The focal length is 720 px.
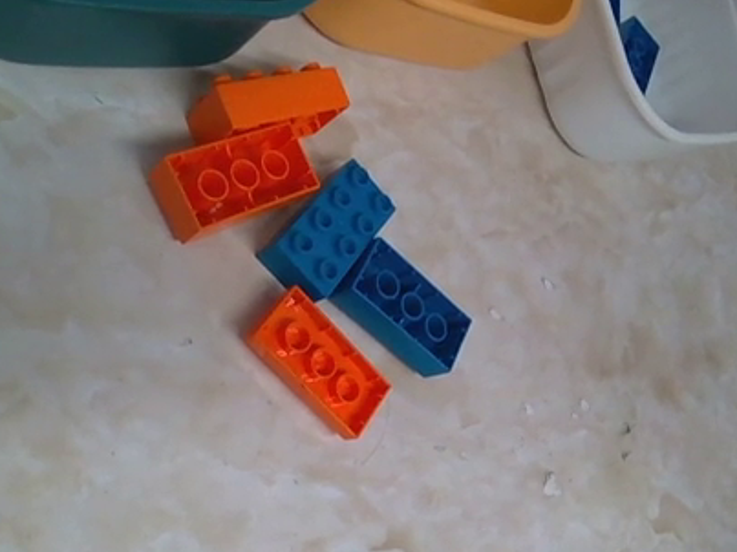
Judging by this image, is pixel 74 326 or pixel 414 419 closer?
pixel 74 326

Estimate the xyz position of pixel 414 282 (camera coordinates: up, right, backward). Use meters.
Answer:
(-0.003, 0.021, -0.336)

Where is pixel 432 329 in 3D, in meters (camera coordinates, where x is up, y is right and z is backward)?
(-0.026, 0.030, -0.342)

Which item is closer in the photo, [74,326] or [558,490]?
[74,326]

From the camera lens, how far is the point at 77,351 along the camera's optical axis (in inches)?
10.11

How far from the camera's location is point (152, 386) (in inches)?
10.62

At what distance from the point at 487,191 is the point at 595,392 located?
0.135 metres

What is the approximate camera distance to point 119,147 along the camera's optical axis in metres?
0.288

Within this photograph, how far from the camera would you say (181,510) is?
263 millimetres

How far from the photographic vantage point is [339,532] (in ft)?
0.986

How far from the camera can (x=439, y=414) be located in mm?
351

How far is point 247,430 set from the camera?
28.8 cm

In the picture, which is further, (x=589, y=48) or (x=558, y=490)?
(x=589, y=48)

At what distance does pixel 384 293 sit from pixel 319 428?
0.225 feet

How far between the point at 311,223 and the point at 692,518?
1.055 feet

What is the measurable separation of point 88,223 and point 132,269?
2.4cm

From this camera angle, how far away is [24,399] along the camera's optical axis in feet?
0.792

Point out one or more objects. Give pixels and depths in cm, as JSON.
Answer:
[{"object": "pale stone-look table", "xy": [39, 490], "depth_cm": 23.6}, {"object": "white plastic tub", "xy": [679, 97], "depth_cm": 53.8}, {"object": "dark blue brick", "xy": [405, 304], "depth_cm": 33.8}]
